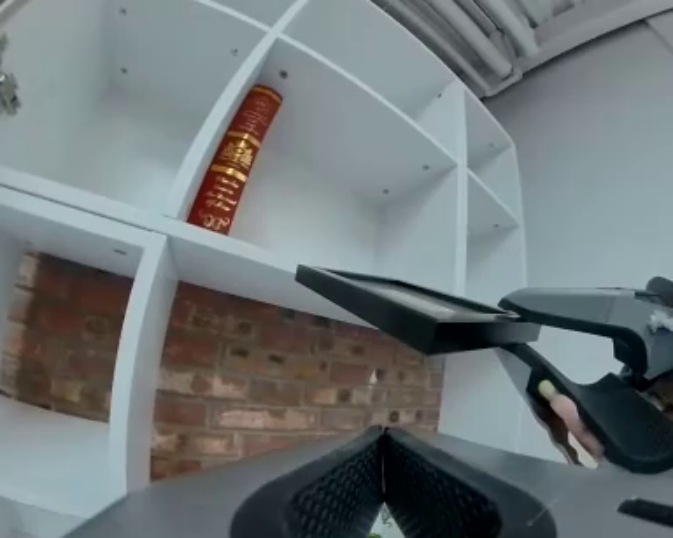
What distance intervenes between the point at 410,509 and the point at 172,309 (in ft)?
1.72

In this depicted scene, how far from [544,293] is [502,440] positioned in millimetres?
597

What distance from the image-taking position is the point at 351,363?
2.059 feet

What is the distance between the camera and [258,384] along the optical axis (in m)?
0.52

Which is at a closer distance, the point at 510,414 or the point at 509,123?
the point at 510,414

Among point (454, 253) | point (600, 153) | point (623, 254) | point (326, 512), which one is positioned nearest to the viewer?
point (326, 512)

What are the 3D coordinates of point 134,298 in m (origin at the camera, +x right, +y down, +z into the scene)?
(-0.174, 0.021, 0.205)

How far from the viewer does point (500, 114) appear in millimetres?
1192

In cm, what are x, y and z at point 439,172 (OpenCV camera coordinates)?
(21.1, -21.1, 52.8)

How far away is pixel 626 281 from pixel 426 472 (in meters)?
0.94

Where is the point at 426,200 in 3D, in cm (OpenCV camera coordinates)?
(18.8, -15.0, 54.1)

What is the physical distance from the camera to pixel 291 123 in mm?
485

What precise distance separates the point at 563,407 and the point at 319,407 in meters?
0.56

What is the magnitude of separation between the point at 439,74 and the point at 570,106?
830 mm

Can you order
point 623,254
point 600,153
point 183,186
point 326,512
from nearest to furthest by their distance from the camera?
point 326,512
point 183,186
point 623,254
point 600,153

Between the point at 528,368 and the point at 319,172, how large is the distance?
0.58 meters

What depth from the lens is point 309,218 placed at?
0.58 m

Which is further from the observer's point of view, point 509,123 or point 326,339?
point 509,123

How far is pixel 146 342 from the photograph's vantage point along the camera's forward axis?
23.9cm

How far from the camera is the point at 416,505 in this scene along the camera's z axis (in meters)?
0.07

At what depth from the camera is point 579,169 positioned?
74.8 cm

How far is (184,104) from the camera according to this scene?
459 millimetres

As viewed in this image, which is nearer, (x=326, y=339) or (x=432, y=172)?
(x=432, y=172)
